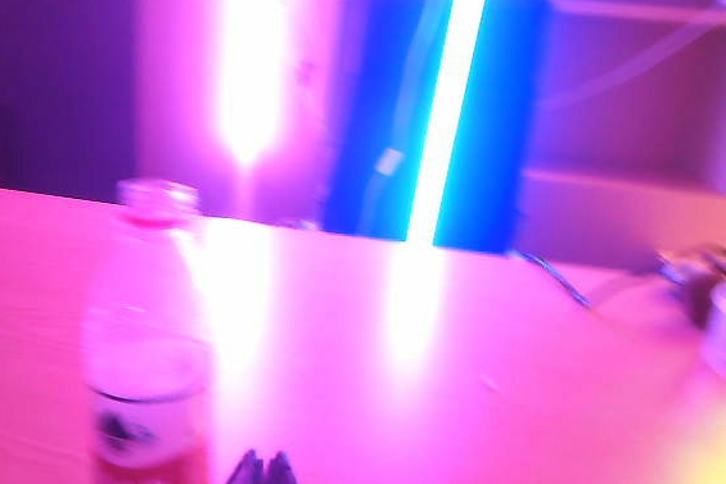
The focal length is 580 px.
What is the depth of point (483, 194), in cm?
136.0
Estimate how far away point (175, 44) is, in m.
1.576
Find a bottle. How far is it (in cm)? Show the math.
Location: (144, 324)
Edge pixels: (86, 368), (208, 368)
Size in pixels = 208 - 86 = 122 px
Actual size ≈ 6.1 cm
Distance = focal length · actual size / size in pixels = 580 · 6.1 / 122 = 29.0 cm
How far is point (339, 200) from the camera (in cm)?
142.2
